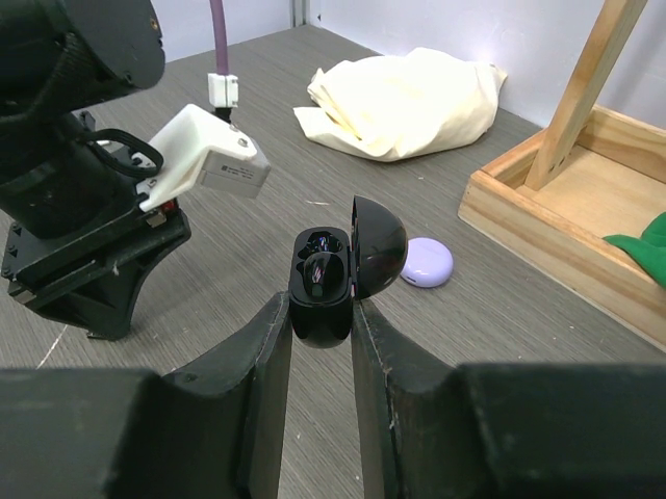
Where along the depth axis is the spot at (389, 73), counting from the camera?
about 48.7 centimetres
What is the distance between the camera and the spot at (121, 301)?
about 27.4 centimetres
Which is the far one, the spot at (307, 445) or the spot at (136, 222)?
the spot at (307, 445)
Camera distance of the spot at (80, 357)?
about 30.1 centimetres
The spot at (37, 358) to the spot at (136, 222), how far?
about 16.5 centimetres
